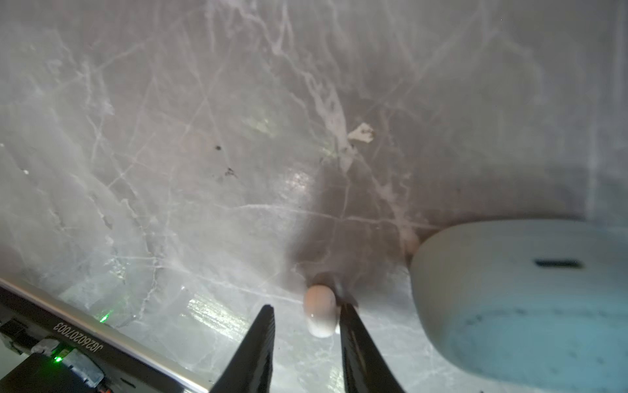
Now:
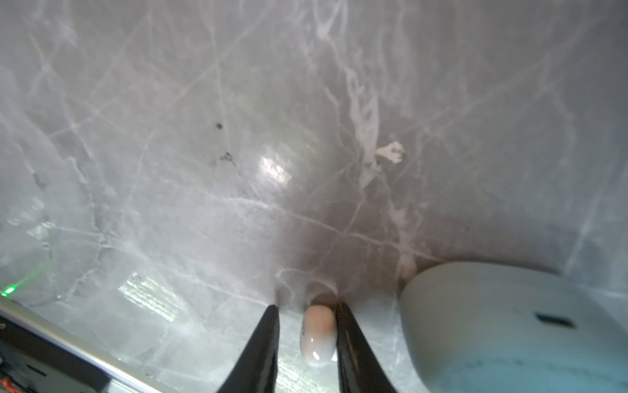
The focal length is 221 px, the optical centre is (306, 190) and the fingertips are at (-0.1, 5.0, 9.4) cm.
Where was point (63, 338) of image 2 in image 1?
[143, 353]
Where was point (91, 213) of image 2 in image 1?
[144, 241]
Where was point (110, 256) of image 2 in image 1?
[163, 275]
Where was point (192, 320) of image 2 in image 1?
[234, 324]
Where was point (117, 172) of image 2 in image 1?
[155, 203]
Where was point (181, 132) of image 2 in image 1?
[193, 160]
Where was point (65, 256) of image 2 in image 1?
[133, 280]
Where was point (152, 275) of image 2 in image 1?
[196, 286]
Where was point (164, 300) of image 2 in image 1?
[209, 308]
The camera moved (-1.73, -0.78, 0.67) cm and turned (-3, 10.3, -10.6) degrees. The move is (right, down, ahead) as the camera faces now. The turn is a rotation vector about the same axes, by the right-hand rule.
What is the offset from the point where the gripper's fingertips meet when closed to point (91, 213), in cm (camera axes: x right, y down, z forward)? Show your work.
In image 1: (144, 241)
Lens distortion: small
Corrected for the turn = (144, 241) rotated by (3, -10.3, 10.6) degrees = (67, 197)
Disparity in x = 67 - 91 = -24 px
Pixels from centre = 67 - 306 = -239 px
Depth = (focal length * move right - pixels from centre * move ahead) / disparity = (221 * (-1.73) - (-239) * 0.67) / (-24) = (-382.33 - (-160.13)) / (-24) = -222.2 / (-24) = 9.3 cm
Right of the camera = (x - centre x) * depth / focal length = (91 - 306) * 9.3 / 221 = -9.0 cm
Down from the camera = (y - centre y) * depth / focal length = (213 - 190) * 9.3 / 221 = 1.0 cm
From the fingertips = (right, down, depth) - fingertips = (-9.0, 1.0, 9.3) - (-0.1, 5.0, 9.4) = (-8.9, -4.0, -0.1) cm
Between the fingers? no
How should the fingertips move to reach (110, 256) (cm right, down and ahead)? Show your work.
In image 1: (163, 275)
Lens distortion: small
Corrected for the turn = (163, 275) rotated by (3, -10.3, 10.6) degrees = (87, 239)
Disparity in x = 87 - 110 = -23 px
Pixels from centre = 87 - 306 = -219 px
Depth = (focal length * move right - pixels from centre * move ahead) / disparity = (221 * (-1.73) - (-219) * 0.67) / (-23) = (-382.33 - (-146.73)) / (-23) = -235.6 / (-23) = 10.2 cm
Right of the camera ~ -9.1 cm
Down from the camera ~ 2.9 cm
From the fingertips = (right, down, depth) - fingertips = (-9.1, 2.9, 10.2) - (-0.1, 5.0, 9.4) = (-9.0, -2.1, 0.8) cm
Between the fingers? no
